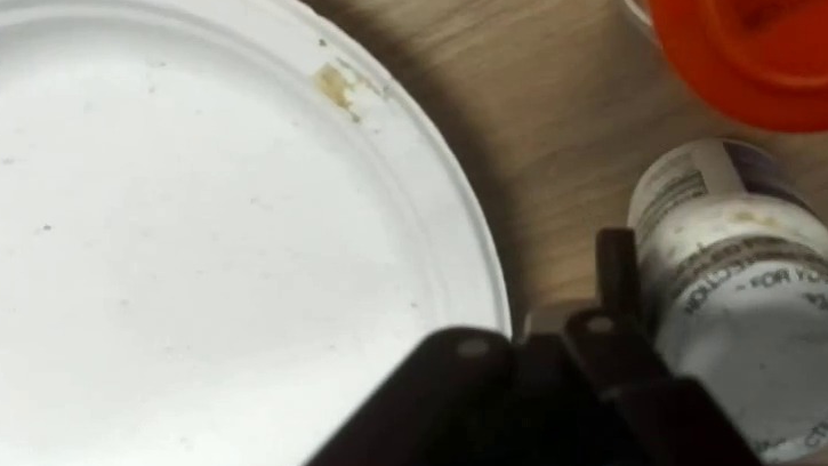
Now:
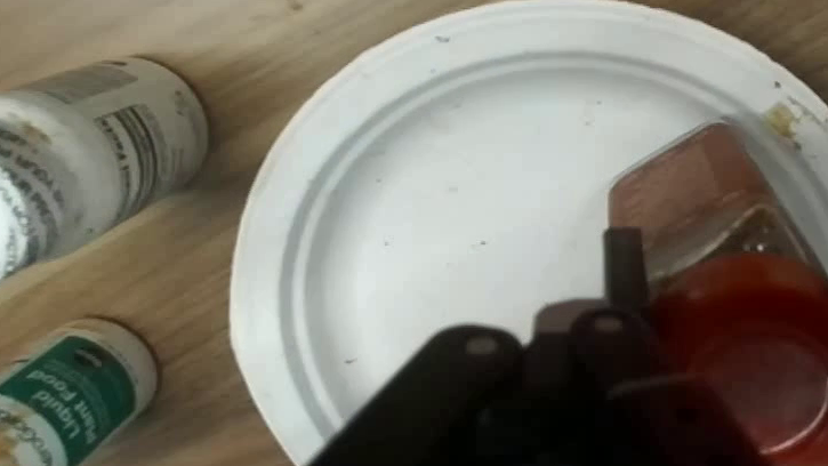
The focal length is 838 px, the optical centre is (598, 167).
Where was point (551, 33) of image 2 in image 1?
out of view
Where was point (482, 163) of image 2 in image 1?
[35, 132]
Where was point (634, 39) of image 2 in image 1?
out of view
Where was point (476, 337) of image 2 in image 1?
on the gripper
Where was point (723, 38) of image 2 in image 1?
out of view
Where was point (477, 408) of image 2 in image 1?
on the gripper
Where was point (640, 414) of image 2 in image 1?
on the gripper
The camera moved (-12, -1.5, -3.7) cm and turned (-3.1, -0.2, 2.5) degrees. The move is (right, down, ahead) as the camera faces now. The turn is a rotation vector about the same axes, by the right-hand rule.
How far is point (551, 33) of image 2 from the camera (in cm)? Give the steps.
Match in image 1: out of view, so can't triangulate
Depth by eye ≈ 23.9 cm
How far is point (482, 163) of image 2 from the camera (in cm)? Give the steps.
Match in image 1: (35, 132)
Lens distortion: small
Corrected for the turn = (35, 132) rotated by (3.1, 0.2, -2.5) degrees = (36, 111)
Shift in x = 36 - 482 = -446 px
Pixels from centre = 36 - 598 = -562 px
Depth = (focal length * move right - pixels from centre * move ahead) / shift = (838 * (-12) - (-562) * (-3.7)) / (-446) = (-10056 - 2079.4) / (-446) = -12135.4 / (-446) = 27.2 cm
